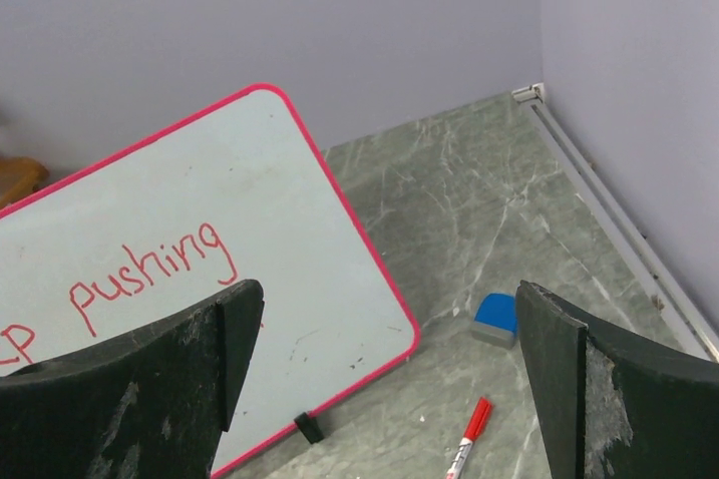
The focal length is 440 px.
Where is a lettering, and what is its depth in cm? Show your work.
Location: (153, 266)
Edge pixels: (72, 305), (224, 245)
Apparent span = √((224 - 72)² + (305 - 245)²) = 163 px
Real span ≈ 13.5 cm
Distance = focal length · real span / apparent span = 440 · 13.5 / 163 = 36.4 cm
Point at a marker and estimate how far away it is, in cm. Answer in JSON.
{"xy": [483, 406], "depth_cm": 41.0}
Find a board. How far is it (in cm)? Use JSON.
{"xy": [212, 207], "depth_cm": 38.9}
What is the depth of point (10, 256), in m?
0.357
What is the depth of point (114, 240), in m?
0.374
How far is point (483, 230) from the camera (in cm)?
55.5
